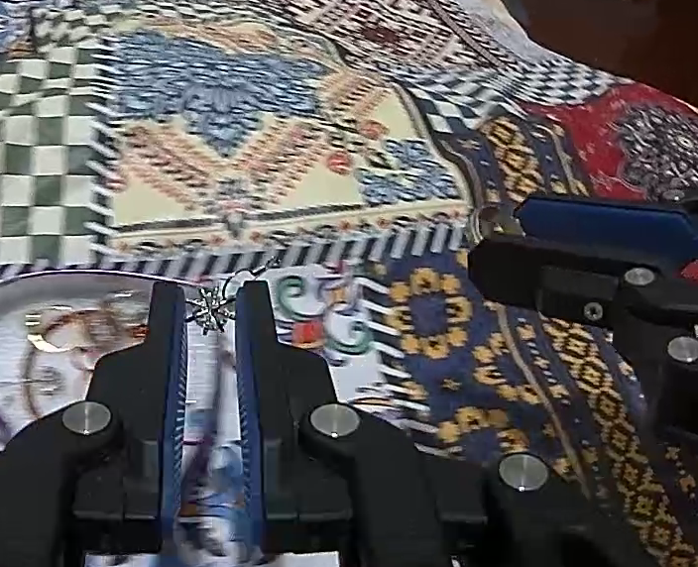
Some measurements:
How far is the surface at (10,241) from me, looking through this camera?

Looks like 9.1 inches.

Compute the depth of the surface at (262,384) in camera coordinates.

Depth: 3.6 inches.

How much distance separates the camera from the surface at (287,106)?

Depth: 11.7 inches.

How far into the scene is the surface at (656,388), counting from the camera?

That's 3.9 inches.

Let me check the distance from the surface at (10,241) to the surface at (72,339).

approx 2.6 inches

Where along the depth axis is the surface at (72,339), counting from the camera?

The camera is 8.0 inches from the surface at (72,339).

